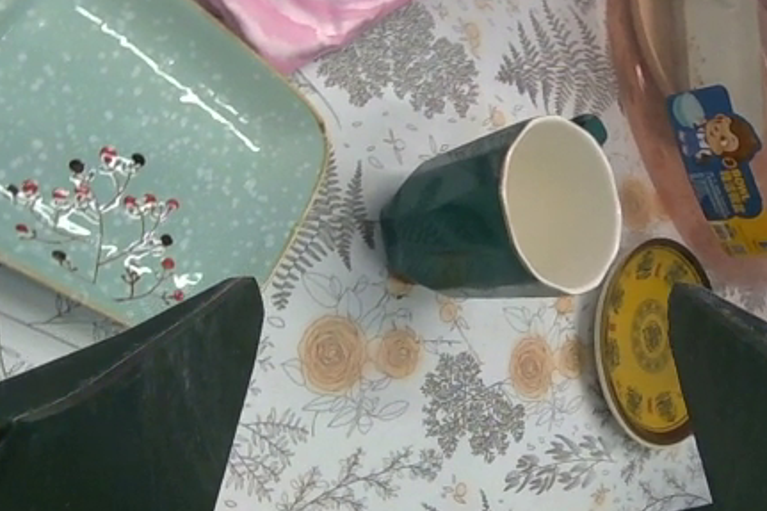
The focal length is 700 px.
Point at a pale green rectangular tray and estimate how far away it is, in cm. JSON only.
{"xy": [104, 141], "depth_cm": 29.6}
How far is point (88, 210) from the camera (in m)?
0.28
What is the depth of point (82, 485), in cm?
8.3
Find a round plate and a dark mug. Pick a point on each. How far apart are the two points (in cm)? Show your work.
Round plate: at (637, 376), depth ≈ 51.0 cm
Dark mug: at (508, 216), depth ≈ 29.5 cm
Offset in the image plane ≈ 15.9 cm
Depth offset = 51.0 - 29.5 = 21.5 cm
Distance = √(offset in the image plane² + depth offset²) = √(15.9² + 21.5²) = 26.7 cm
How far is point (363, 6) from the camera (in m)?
0.38
